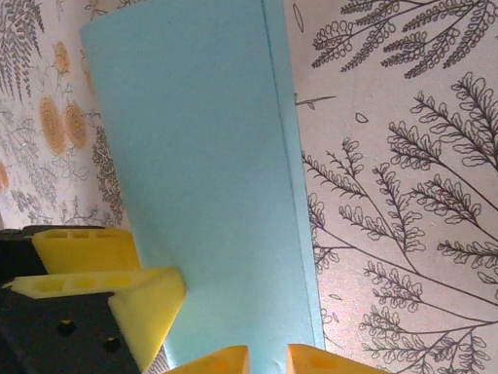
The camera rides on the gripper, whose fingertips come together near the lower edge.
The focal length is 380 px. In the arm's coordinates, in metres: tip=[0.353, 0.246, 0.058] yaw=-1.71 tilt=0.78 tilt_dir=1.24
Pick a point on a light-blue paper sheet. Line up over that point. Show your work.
Light-blue paper sheet: at (190, 66)
Where the gripper would land: (361, 296)
Offset right in the image ≈ -0.065 m
Offset up in the image ≈ 0.073 m
Image right, in the arm's axes = (cos(yaw), sin(yaw)) = (cos(-1.71), sin(-1.71)) = (-0.139, -0.990)
Image up, in the arm's axes = (-sin(yaw), cos(yaw)) = (0.990, -0.139)
Move = offset right × image right + offset up × image up = -0.065 × (-0.139, -0.990) + 0.073 × (0.990, -0.139) = (0.081, 0.054) m
Target = tip + move = (0.353, 0.246) + (0.081, 0.054) = (0.434, 0.300) m
Distance to move = √(0.081² + 0.054²) = 0.097 m
Lined up to begin with (within 0.02 m)? 0.097 ≥ 0.02, so no
